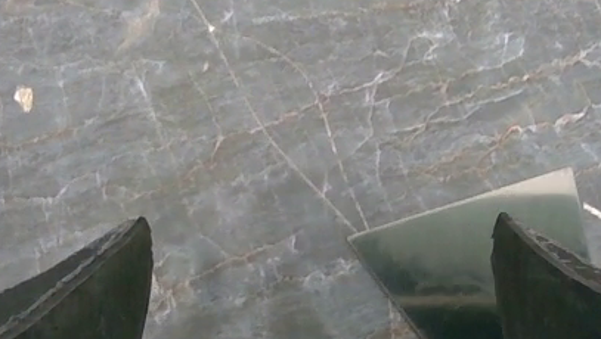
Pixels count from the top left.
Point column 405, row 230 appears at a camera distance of 21 cm.
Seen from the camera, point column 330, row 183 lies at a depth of 22 cm.
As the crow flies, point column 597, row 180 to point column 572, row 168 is 1 cm.
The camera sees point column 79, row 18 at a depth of 24 cm.
